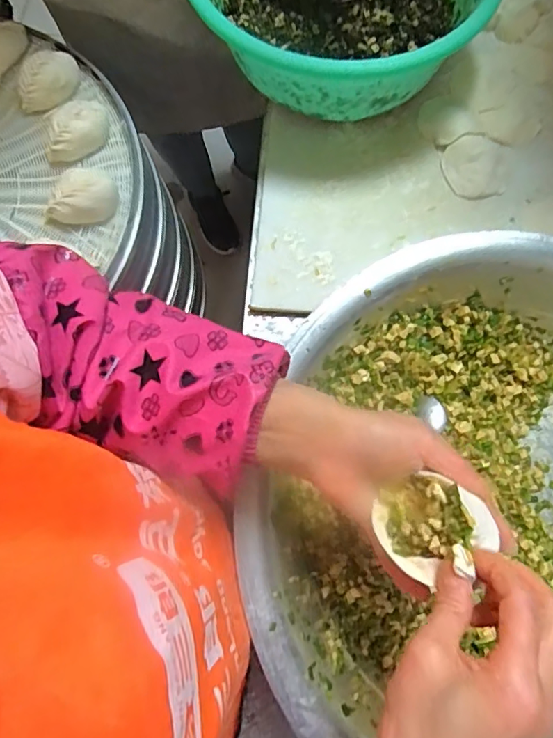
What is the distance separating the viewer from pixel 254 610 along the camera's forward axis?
424mm

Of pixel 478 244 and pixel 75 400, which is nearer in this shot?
pixel 75 400

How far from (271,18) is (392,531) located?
0.648 m

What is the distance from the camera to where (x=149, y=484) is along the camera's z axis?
0.337 metres

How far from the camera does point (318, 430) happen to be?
33.4cm

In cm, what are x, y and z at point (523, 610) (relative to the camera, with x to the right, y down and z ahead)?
(12.6, 11.9, 26.5)

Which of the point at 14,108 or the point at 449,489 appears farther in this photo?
the point at 14,108

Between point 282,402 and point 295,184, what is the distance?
391 mm

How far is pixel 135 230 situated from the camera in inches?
23.84

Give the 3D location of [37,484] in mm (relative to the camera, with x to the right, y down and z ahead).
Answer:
(-103, 48, 248)

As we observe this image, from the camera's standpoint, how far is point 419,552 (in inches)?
12.94

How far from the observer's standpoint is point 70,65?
2.087 feet

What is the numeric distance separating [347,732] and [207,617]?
179 mm

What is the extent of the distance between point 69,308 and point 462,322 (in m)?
0.377

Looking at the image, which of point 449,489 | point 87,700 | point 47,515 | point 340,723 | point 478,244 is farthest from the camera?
point 478,244

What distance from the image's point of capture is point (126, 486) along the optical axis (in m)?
0.313

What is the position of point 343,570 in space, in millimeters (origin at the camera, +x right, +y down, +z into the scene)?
(64, 177, 488)

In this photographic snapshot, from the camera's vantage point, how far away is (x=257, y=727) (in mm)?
540

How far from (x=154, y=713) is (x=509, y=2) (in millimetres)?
828

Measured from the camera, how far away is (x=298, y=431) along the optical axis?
0.336 metres

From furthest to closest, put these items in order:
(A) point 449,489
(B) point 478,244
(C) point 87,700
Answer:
(B) point 478,244 > (A) point 449,489 > (C) point 87,700

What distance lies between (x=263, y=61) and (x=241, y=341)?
1.199 feet

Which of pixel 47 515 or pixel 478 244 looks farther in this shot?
pixel 478 244
